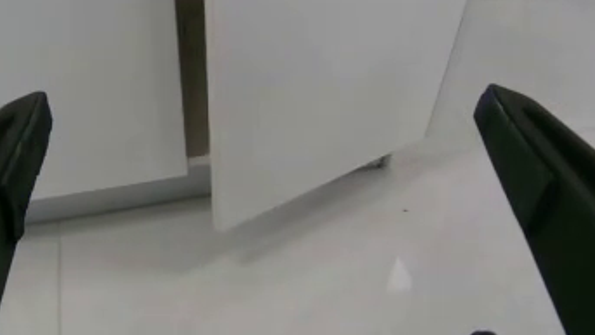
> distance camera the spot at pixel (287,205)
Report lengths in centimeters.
Estimated at 92 centimeters.
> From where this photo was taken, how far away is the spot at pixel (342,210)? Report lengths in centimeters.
The depth is 93 centimeters.
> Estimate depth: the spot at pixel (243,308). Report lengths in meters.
Around 0.79 meters.
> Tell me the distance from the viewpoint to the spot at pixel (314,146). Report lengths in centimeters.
Close to 80 centimeters.
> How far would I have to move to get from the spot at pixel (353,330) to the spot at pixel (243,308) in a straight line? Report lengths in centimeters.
approx 15 centimeters
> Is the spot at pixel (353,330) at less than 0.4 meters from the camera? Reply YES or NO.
NO
